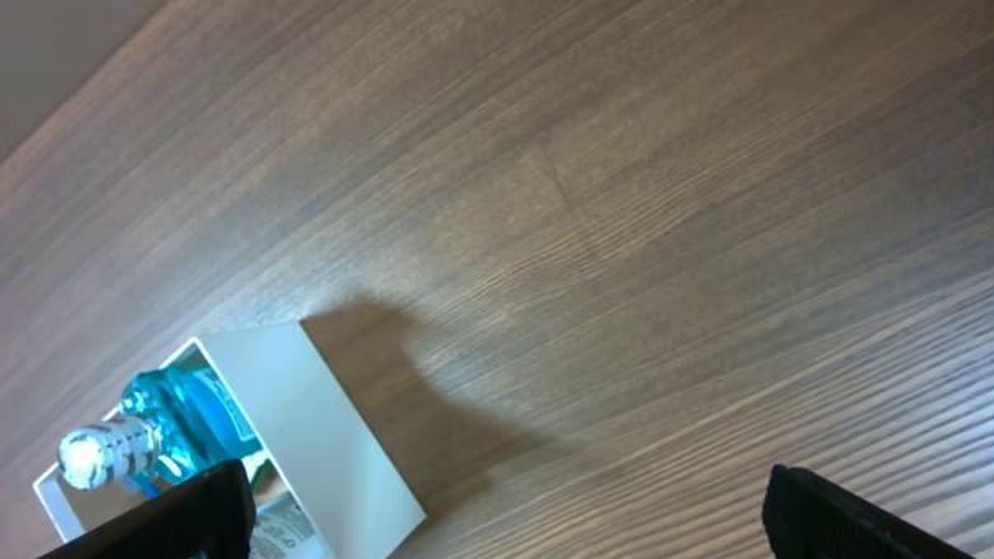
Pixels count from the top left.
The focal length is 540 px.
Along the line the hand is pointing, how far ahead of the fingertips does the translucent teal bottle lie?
16.9 cm.
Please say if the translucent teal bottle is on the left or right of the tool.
Left.
